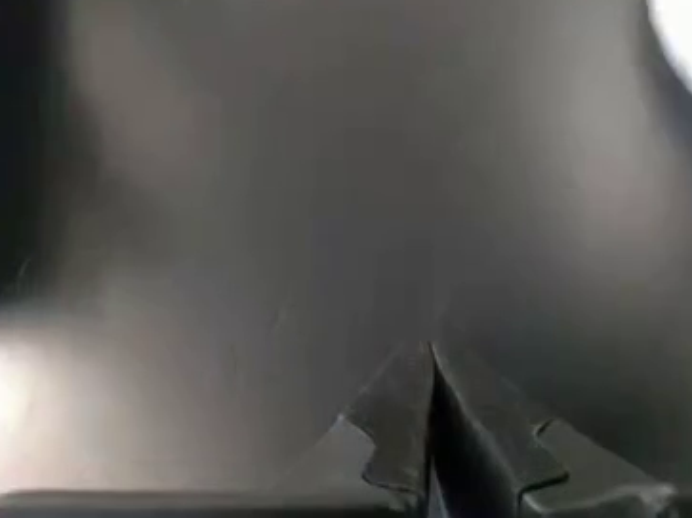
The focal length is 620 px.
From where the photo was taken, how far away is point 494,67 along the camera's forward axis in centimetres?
12.9

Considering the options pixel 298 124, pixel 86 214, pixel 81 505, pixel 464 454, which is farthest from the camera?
pixel 86 214

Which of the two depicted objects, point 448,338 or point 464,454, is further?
point 448,338

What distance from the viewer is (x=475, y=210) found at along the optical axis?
0.416 feet

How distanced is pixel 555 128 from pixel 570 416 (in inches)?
2.23

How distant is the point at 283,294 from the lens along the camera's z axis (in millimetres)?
141

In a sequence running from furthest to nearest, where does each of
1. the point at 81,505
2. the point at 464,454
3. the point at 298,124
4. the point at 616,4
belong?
the point at 298,124
the point at 616,4
the point at 464,454
the point at 81,505

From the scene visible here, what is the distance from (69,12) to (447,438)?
16.0 centimetres

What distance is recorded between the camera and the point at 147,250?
0.513 feet

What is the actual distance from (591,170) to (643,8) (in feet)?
0.11

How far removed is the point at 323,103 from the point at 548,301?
2.65 inches

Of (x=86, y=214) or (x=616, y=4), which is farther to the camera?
(x=86, y=214)

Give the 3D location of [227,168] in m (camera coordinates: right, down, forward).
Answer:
(-0.028, -0.022, 0.150)

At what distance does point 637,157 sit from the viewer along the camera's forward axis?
0.12 meters

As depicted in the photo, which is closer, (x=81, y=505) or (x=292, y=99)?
(x=81, y=505)

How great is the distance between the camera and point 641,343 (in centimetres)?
11.0

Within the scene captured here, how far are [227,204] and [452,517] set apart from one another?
0.09m

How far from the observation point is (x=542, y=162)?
0.12 meters

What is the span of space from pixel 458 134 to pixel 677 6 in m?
0.05

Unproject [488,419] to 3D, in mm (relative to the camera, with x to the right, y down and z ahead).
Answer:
(17, 19, 73)

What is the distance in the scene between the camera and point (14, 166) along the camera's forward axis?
177 mm

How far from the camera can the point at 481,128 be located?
0.421 ft

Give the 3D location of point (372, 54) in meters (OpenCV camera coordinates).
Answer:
(0.006, -0.046, 0.140)
